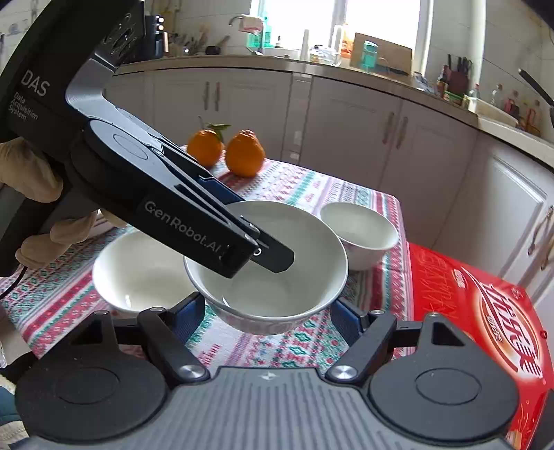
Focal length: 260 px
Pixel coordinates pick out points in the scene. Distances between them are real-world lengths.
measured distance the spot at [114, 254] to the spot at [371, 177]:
1069 millimeters
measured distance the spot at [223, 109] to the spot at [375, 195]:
876 millimeters
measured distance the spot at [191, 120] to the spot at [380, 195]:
1023 millimeters
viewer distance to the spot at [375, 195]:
529 millimeters
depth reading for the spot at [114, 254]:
220 millimeters
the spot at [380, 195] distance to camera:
532 millimeters
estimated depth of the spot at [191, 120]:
1165 millimeters
